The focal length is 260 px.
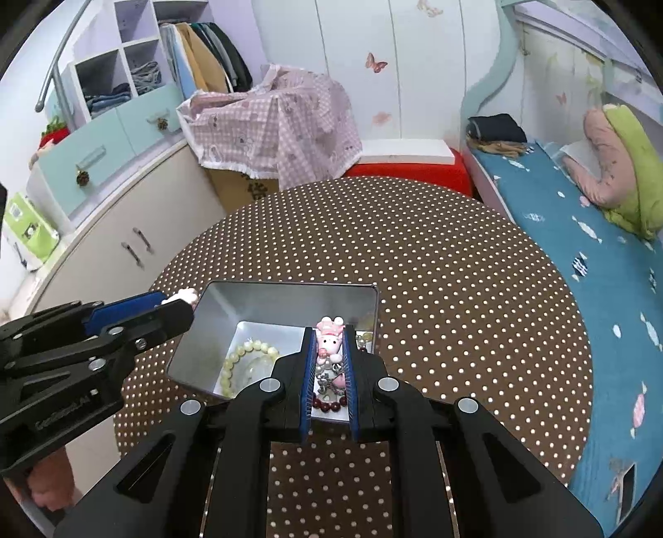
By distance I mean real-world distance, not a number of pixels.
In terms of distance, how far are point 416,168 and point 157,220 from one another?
121.4 centimetres

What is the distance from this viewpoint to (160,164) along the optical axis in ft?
2.494

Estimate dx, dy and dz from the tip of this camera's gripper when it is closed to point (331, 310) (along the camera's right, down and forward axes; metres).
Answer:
(0.003, -0.008, 0.078)

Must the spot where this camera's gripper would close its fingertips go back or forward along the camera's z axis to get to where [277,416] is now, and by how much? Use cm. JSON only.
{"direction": "back", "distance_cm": 6.1}

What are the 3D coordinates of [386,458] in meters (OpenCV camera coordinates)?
(0.044, 0.135, 0.150)

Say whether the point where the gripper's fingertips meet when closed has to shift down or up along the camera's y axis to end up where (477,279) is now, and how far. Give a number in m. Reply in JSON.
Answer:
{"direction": "up", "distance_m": 0.032}

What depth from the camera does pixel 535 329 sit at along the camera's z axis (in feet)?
0.608

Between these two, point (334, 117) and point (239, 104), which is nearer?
point (239, 104)

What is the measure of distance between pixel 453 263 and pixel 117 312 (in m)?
0.305

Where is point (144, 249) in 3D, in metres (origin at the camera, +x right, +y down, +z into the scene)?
(-0.647, -0.093, 0.740)

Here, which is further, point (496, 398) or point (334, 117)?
point (334, 117)

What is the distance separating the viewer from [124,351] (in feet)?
0.255

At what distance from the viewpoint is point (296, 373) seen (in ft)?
0.287

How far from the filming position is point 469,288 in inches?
9.27

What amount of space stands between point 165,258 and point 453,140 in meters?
1.699

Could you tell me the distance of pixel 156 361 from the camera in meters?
0.239

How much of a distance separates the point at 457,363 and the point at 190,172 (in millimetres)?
1126

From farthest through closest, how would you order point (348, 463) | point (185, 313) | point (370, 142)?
point (370, 142)
point (348, 463)
point (185, 313)

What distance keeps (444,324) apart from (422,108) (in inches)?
60.05

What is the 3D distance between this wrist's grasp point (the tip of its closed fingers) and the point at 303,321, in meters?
0.104

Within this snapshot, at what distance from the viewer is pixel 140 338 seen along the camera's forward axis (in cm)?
9.0

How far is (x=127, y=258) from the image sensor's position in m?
0.667

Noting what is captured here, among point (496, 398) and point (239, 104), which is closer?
point (496, 398)

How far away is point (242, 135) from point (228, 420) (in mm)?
999

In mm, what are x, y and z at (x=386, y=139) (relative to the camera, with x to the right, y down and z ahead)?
(373, -846, 1407)

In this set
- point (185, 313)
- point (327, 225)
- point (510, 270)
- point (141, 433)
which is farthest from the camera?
point (327, 225)

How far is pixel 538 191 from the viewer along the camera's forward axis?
0.784 metres
